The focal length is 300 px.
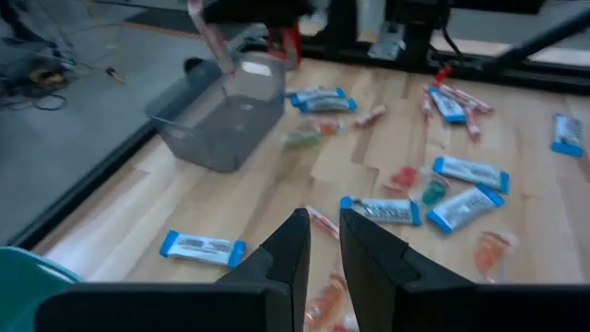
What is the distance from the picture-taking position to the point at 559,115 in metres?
0.464

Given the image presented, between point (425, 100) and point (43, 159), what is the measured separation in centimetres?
220.5

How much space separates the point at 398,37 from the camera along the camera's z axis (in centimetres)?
64.5

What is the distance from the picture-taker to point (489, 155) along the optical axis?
1.385 ft

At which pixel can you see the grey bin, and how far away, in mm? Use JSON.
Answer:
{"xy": [221, 120], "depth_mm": 511}

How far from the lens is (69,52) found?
280.5 centimetres

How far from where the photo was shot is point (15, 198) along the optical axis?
1591mm

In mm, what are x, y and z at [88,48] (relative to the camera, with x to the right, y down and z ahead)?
(-2065, -1190, 2922)

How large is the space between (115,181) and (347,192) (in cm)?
32.9

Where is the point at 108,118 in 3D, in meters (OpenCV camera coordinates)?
(-1.330, -0.353, 2.081)

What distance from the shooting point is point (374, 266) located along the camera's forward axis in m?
0.069

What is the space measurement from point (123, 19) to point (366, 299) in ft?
14.039

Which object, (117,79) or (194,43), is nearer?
(117,79)

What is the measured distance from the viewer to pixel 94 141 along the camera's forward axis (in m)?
1.904

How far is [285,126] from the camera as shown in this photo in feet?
1.611

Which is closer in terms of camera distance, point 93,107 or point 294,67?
point 294,67

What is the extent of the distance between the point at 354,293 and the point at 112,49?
3.552 meters

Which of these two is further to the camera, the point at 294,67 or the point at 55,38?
the point at 55,38
